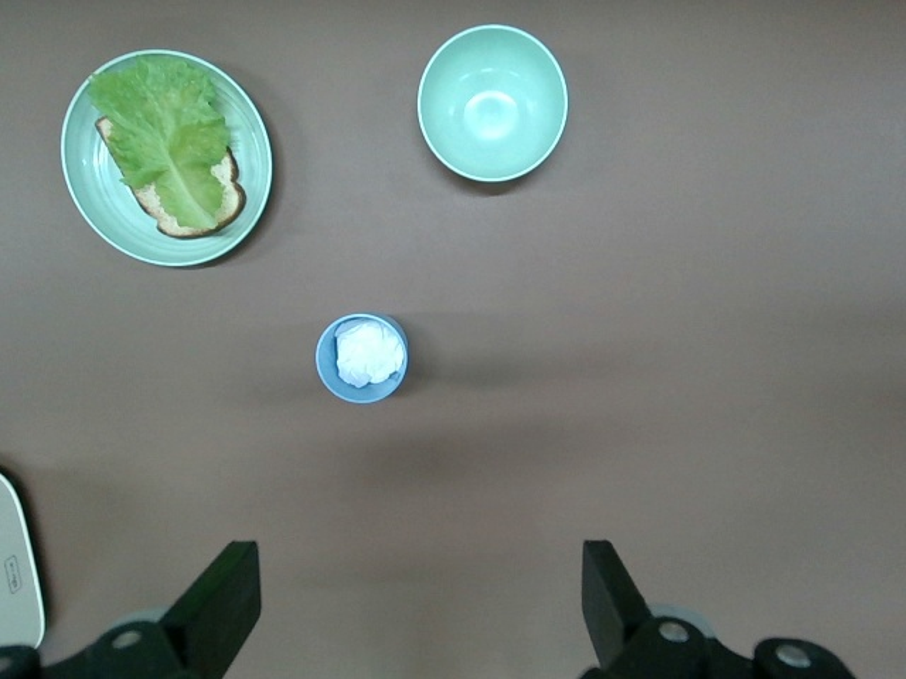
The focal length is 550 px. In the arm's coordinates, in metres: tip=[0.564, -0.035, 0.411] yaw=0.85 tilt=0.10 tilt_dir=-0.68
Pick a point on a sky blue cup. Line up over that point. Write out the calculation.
Sky blue cup: at (326, 354)
Where the gripper would land: (445, 330)
Offset right in the image ≈ -0.113 m
Offset up in the image ≈ -0.011 m
Image right, in the arm's axes = (cos(yaw), sin(yaw)) = (cos(0.85), sin(0.85)) = (0.660, 0.751)
Image up, in the arm's axes = (-sin(yaw), cos(yaw)) = (-0.751, 0.660)
Move = offset right * image right + offset up * image up = -0.113 * (0.660, 0.751) + (-0.011) * (-0.751, 0.660) = (-0.066, -0.092) m
Goal = tip + move = (0.564, -0.035) + (-0.066, -0.092) = (0.498, -0.127) m
Length of the move = sqrt((-0.066)^2 + (-0.092)^2) = 0.113 m
Lined up before moving (within 0.02 m)? 0.113 >= 0.02, so no
